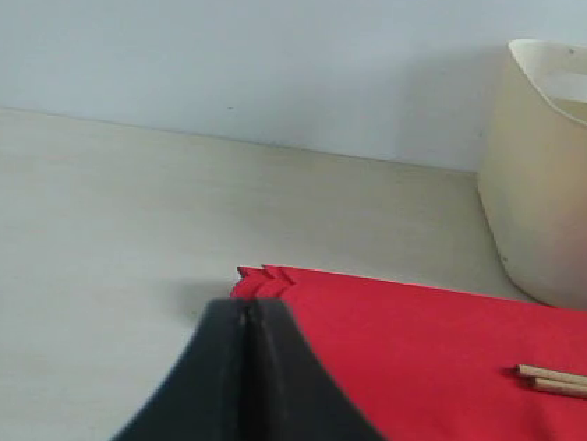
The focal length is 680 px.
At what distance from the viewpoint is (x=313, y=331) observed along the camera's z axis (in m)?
0.446

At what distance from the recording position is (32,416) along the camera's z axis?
368 millimetres

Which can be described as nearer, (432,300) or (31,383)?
(31,383)

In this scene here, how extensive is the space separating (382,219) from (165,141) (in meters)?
0.231

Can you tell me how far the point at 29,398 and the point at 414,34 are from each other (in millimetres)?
461

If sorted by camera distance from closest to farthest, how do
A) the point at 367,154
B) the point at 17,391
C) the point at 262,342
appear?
the point at 262,342 < the point at 17,391 < the point at 367,154

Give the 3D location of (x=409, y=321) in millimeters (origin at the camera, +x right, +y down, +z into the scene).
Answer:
(76, 67, 471)

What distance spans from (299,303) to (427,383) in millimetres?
97

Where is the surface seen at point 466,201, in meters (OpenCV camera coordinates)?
(0.162, -0.019, 0.662)

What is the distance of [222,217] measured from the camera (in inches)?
22.33

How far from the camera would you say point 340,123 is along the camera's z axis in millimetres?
693

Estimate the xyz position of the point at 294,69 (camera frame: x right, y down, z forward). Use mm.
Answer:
(2, -148, 664)

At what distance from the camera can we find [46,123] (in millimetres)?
669

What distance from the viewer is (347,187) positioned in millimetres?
651

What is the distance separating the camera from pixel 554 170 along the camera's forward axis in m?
0.495

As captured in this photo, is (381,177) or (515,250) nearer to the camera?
(515,250)

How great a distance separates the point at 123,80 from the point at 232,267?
0.271 metres

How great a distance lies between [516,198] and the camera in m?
0.551

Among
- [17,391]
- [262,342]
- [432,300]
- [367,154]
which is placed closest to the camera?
[262,342]

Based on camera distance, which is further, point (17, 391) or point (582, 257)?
point (582, 257)

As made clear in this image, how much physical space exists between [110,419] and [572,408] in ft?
0.878

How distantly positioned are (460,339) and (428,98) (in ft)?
0.955

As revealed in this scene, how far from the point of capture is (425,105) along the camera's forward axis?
681mm
